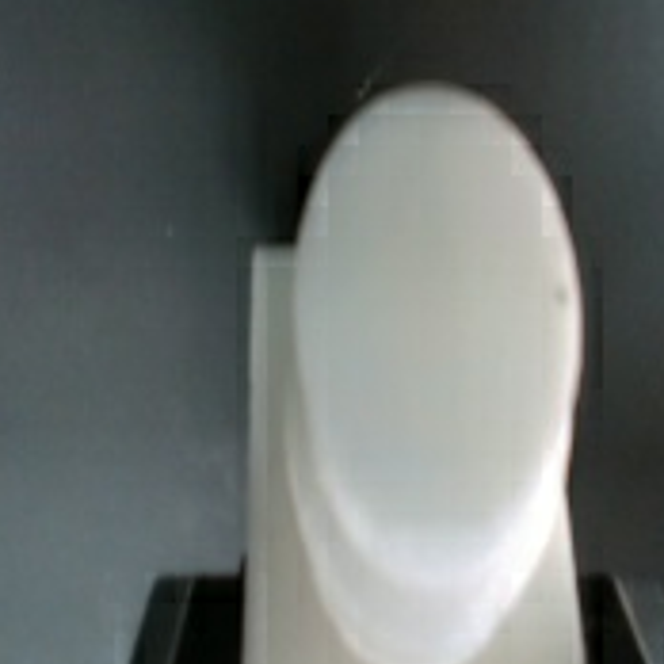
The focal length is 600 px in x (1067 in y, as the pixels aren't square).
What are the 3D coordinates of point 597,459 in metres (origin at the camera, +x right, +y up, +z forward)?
(0.047, -0.013, 0.105)

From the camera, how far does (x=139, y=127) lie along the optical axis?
0.08 metres

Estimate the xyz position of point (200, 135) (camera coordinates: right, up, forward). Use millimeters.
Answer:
(-17, 14, 76)

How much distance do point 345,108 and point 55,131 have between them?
1.41 inches

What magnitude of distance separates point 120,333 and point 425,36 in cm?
5.1

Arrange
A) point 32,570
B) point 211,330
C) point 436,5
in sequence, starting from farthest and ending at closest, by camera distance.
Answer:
1. point 32,570
2. point 211,330
3. point 436,5

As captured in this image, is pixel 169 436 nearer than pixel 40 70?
No

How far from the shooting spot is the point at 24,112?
7.5cm

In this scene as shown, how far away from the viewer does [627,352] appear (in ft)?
0.31

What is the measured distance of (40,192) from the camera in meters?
0.08

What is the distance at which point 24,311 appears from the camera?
0.09 meters

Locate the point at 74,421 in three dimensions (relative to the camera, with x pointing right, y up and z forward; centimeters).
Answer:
(-4.1, -0.8, 9.9)

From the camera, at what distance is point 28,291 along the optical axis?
0.286 feet

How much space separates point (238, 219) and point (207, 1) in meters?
0.02

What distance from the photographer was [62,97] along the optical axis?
74 mm

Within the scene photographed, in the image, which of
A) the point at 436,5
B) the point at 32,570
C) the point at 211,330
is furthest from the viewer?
the point at 32,570

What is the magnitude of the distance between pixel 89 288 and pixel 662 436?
0.307ft

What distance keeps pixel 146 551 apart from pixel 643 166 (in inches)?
3.57

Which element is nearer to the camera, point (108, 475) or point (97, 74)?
point (97, 74)

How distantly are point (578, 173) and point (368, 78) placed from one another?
0.03 meters

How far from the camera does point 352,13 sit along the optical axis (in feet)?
0.23

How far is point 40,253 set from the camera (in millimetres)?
84
